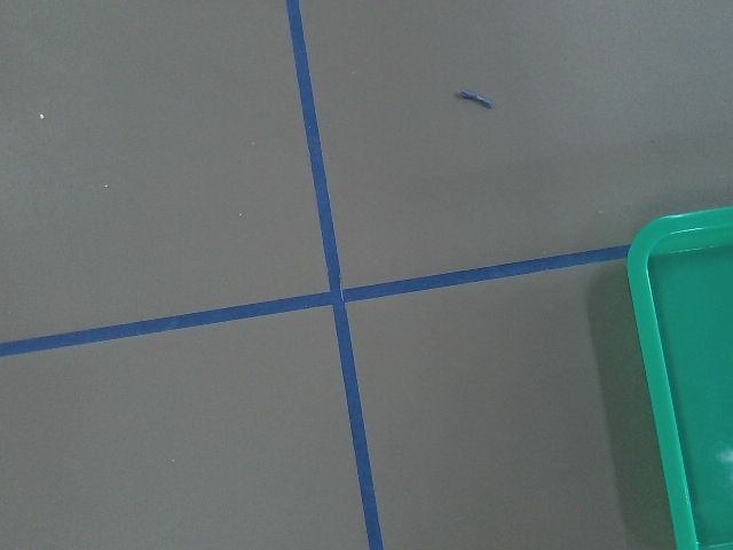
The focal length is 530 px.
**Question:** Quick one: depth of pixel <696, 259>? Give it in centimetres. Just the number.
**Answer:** 40.4

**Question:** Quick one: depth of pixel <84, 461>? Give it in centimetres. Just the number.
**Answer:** 39.4

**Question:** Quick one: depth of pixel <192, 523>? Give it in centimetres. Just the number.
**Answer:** 39.0

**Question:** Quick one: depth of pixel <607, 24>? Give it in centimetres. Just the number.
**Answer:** 42.1

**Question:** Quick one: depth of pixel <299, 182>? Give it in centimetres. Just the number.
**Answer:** 41.1

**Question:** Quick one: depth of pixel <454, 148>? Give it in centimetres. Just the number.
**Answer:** 41.3

